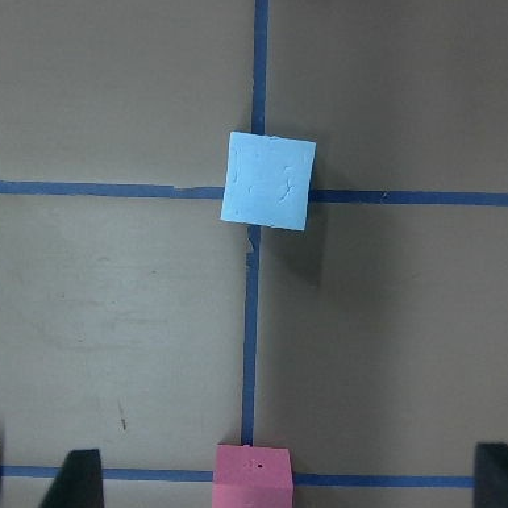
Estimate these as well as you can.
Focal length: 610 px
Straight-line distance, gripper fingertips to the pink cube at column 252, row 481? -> About 31.9 centimetres.
